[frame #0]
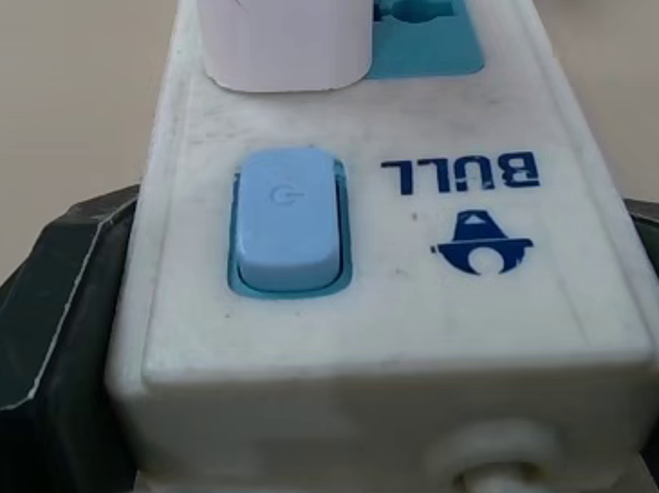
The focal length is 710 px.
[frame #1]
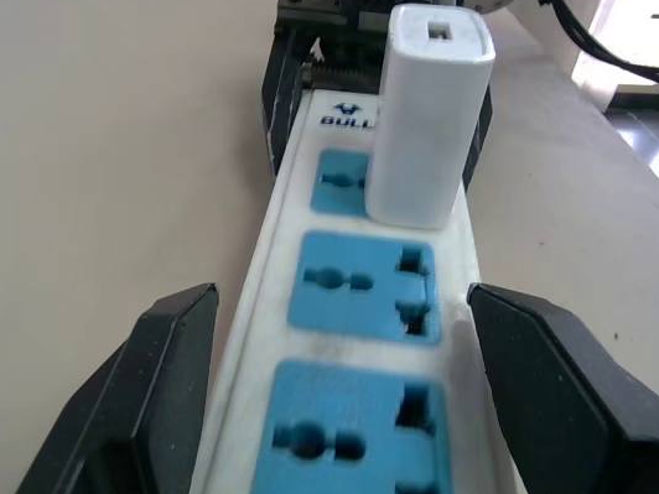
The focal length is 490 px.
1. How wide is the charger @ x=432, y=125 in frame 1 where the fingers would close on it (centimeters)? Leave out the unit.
2.3
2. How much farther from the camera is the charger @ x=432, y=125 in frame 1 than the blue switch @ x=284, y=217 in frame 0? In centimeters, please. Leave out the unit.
4.0
